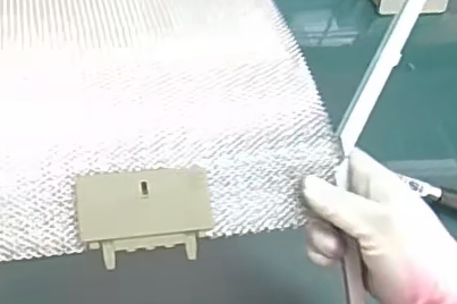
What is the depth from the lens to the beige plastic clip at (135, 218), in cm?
40.5
